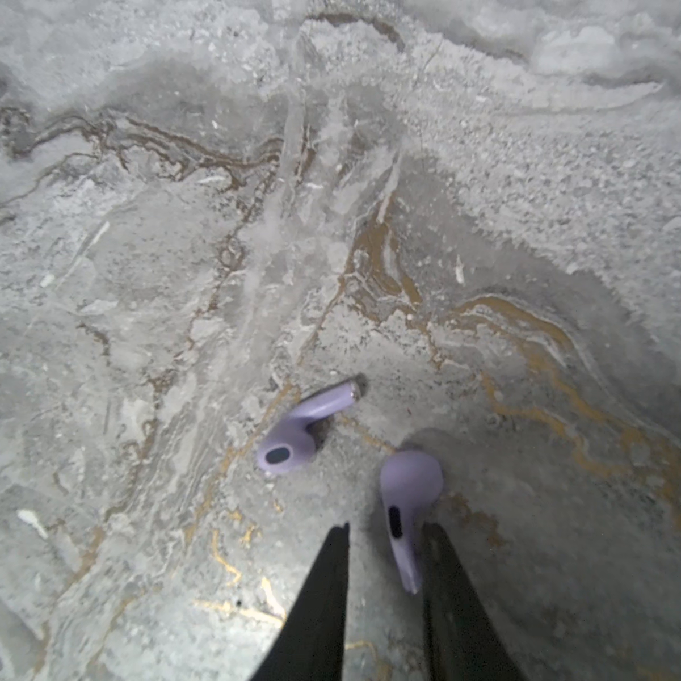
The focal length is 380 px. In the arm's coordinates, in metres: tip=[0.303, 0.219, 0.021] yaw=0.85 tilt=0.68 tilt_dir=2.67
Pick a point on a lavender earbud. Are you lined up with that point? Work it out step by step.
Lavender earbud: at (406, 501)
Where the gripper would land if it went straight down: (386, 538)
Offset right in the picture ≈ 0.006 m
Offset up in the picture ≈ 0.009 m
Picture right, in the arm's axes = (cos(yaw), sin(yaw)) = (cos(0.85), sin(0.85)) = (0.660, 0.751)
Picture up, in the arm's axes = (-sin(yaw), cos(yaw)) = (-0.751, 0.660)
Move = offset right × picture right + offset up × picture up = 0.006 × (0.660, 0.751) + 0.009 × (-0.751, 0.660) = (-0.003, 0.010) m
Target = tip + move = (0.303, 0.219) + (-0.003, 0.010) = (0.300, 0.229) m
Distance to move = √((-0.003)² + 0.010²) = 0.010 m
Lined up (within 0.02 m)? 0.010 < 0.02, so yes
